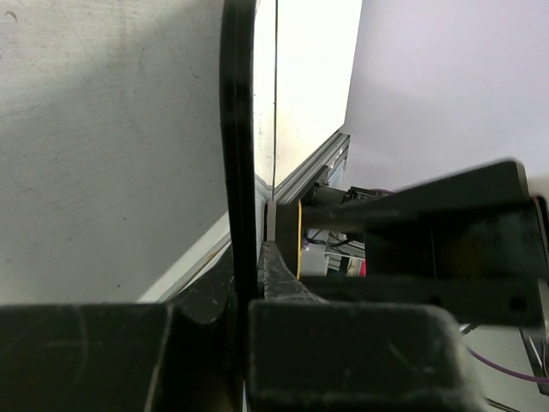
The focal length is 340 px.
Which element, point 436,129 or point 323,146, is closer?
point 323,146

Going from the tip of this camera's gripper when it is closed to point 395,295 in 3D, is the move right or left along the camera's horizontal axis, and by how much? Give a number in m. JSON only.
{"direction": "right", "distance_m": 0.068}

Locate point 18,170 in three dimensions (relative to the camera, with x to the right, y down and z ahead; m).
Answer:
(-0.106, -0.017, 0.142)

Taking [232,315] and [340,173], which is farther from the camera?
[340,173]

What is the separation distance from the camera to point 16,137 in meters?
0.14

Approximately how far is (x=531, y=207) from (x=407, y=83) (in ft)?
2.11

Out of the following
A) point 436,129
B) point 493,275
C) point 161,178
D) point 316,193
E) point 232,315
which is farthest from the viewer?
point 436,129

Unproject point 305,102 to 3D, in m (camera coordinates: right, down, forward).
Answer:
(0.053, -0.149, 0.471)

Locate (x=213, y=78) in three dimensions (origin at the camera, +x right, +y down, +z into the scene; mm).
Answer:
(-42, -99, 254)

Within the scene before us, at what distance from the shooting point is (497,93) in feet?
2.17

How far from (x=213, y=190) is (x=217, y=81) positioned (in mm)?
90

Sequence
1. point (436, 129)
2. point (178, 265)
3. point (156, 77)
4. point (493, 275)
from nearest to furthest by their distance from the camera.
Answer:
point (493, 275)
point (156, 77)
point (178, 265)
point (436, 129)

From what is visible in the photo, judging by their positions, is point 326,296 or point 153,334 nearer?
point 153,334

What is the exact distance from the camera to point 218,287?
9.3 cm

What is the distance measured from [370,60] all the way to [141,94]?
656mm

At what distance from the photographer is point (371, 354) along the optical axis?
32 millimetres

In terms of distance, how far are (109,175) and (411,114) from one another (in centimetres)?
71.2

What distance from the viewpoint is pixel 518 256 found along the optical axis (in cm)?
15.8

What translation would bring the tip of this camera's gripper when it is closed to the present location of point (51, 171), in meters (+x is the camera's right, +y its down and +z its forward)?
(-0.095, -0.034, 0.006)

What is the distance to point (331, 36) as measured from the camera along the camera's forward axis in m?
0.51

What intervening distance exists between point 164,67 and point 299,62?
0.25 m

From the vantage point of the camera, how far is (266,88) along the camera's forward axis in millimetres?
341

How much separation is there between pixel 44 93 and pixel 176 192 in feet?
0.38

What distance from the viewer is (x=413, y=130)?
0.75 meters

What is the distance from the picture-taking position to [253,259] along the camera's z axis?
79 mm

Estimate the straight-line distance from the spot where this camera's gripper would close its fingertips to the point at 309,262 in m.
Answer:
0.63

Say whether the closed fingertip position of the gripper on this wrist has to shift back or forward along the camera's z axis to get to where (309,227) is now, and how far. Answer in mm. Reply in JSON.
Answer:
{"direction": "forward", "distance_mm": 35}
